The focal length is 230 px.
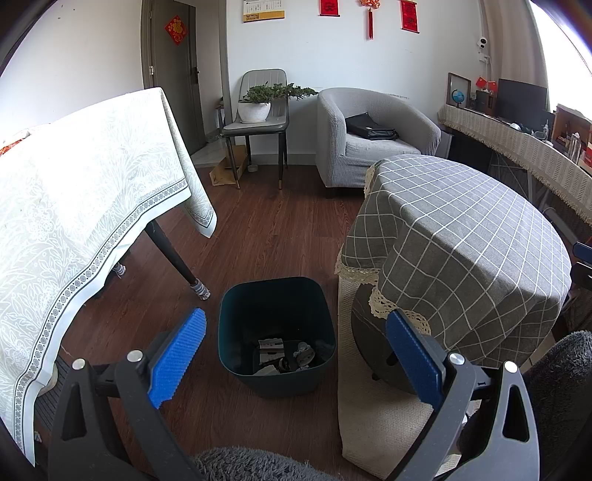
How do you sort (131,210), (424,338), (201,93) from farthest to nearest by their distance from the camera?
(201,93), (131,210), (424,338)

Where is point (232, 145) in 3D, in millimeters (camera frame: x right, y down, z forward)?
(-521, -844, 1754)

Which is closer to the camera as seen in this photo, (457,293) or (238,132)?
(457,293)

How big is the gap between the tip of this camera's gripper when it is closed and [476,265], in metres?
0.219

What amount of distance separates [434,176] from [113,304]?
3.980 feet

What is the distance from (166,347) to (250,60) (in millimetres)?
1899

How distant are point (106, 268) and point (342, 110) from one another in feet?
5.189

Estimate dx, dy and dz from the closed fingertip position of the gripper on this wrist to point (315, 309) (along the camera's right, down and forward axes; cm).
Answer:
(5.2, 12.1, 40.8)

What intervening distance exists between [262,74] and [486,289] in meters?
1.793

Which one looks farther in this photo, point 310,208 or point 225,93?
point 225,93

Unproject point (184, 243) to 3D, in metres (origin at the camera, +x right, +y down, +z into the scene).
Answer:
(-0.558, -0.009, 1.067)

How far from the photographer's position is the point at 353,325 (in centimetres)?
57.1

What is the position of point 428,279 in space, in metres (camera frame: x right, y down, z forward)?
(0.172, 0.044, 0.253)

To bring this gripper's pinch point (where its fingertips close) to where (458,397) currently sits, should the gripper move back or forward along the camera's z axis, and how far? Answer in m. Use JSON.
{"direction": "back", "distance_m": 0.087}

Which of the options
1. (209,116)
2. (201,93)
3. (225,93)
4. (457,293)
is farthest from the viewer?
(209,116)

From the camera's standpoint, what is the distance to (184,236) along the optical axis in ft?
3.632

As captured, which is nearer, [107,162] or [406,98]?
[107,162]

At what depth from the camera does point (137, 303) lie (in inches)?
30.07

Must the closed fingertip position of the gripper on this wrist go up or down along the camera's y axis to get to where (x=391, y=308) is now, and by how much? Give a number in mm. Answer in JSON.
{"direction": "down", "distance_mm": 56}

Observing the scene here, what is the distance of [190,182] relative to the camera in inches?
20.26

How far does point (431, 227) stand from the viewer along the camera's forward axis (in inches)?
9.87

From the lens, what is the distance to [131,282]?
0.850m

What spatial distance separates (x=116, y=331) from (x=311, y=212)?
1.128 meters

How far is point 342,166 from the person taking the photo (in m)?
1.151

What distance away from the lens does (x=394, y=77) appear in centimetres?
125.0

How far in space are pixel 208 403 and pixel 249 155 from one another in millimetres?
1702

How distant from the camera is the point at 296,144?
1691 millimetres
